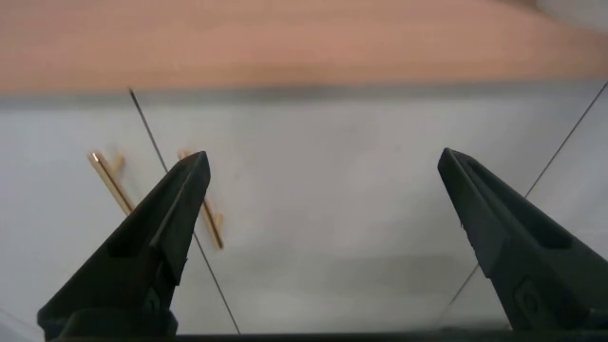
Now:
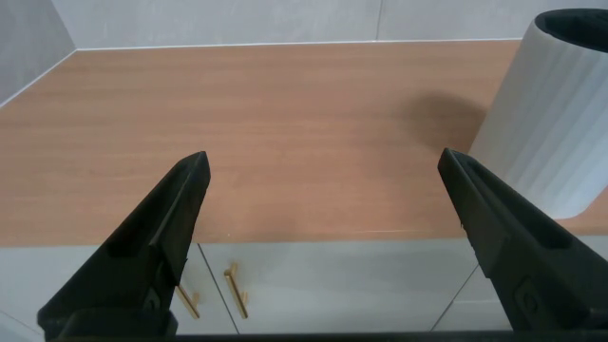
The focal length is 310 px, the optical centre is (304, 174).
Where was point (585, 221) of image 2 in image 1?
out of view
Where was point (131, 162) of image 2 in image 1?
[52, 0]
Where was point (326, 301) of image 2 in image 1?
[336, 226]
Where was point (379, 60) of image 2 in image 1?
out of view
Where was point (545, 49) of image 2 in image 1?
out of view
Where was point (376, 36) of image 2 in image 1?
out of view
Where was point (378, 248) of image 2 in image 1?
[425, 96]
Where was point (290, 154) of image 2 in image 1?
out of view
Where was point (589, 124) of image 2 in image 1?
out of view
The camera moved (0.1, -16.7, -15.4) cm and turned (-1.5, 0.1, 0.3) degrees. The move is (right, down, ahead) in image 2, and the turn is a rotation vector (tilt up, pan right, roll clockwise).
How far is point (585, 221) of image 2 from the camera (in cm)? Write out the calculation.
Match in image 1: out of view, so can't triangulate
Depth ≈ 37.9 cm
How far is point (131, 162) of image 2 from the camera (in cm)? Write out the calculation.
Match in image 1: (52, 0)
Lens distortion: small
With the camera's turn undone = (52, 0) rotated by (1.5, -0.1, -0.3) degrees = (46, -10)
Disparity in y = -10 - 162 = -172 px
Pixels from centre = -10 - 174 = -184 px
Depth = (focal length · move down - pixels from centre · move ahead) / disparity = (310 · (-16.7) - (-184) · (-15.4)) / (-172) = (-5177 - 2833.6) / (-172) = -8010.6 / (-172) = 46.6 cm
